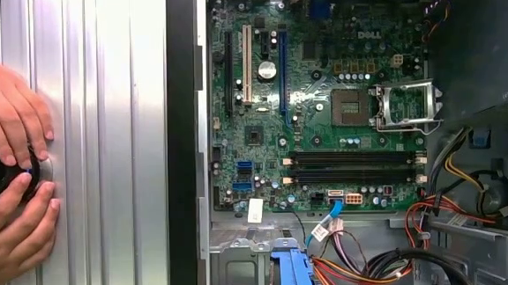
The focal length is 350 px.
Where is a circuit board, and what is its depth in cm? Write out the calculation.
Position in the image: (312, 108)
Edges: (318, 19), (318, 209)
Apparent span = 209 - 19 = 190 px
Actual span ≈ 21.9 cm
Distance = focal length × actual span / apparent span = 350 × 21.9 / 190 = 40.3 cm
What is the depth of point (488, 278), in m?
0.288
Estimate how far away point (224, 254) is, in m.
0.416
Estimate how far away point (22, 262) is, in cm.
39.6
